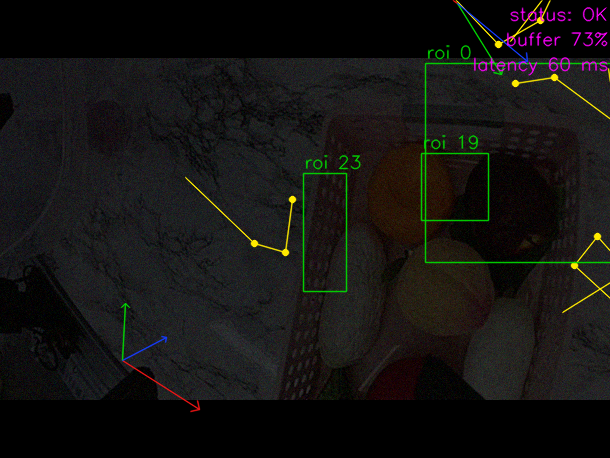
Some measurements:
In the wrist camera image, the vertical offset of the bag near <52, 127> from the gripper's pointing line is 3.1 centimeters up.
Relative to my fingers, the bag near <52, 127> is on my left.
